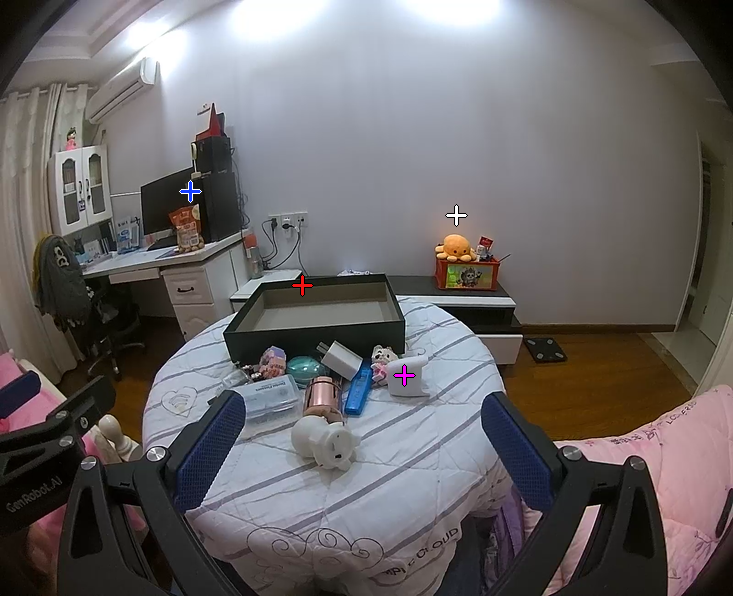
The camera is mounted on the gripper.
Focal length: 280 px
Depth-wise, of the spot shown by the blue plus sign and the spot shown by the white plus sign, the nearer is the spot shown by the blue plus sign.
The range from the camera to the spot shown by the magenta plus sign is 34.7 cm.
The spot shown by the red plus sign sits 61.1 cm from the camera.
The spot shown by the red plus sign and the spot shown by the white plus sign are 118.0 cm apart.
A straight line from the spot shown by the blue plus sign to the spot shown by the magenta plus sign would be 144.5 cm long.
